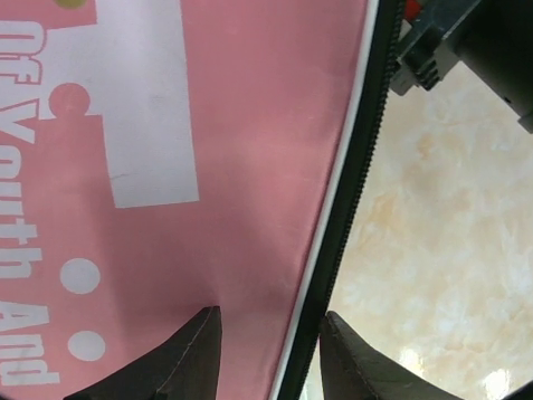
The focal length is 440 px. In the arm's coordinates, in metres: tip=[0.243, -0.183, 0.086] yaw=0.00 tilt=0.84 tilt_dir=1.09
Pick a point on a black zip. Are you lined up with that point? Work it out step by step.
Black zip: pixel (324, 279)
Spot straight below the gripper: (258, 317)
Gap right in the picture ~ 0.020 m
Gap up in the picture ~ 0.014 m
Picture right, in the arm's axes = (cos(yaw), sin(yaw)) = (cos(0.00), sin(0.00)) = (1.000, 0.000)
Picture up, in the arm's axes = (-sin(yaw), cos(yaw)) = (0.000, 1.000)
Move = gap right * picture right + gap up * picture up = 0.020 * (1.000, 0.000) + 0.014 * (0.000, 1.000) = (0.020, 0.014) m
Target = tip + move = (0.243, -0.183) + (0.020, 0.014) = (0.263, -0.169) m
Length of the move = sqrt(0.020**2 + 0.014**2) = 0.024 m
Lined up (within 0.02 m)? 0.024 >= 0.02, so no
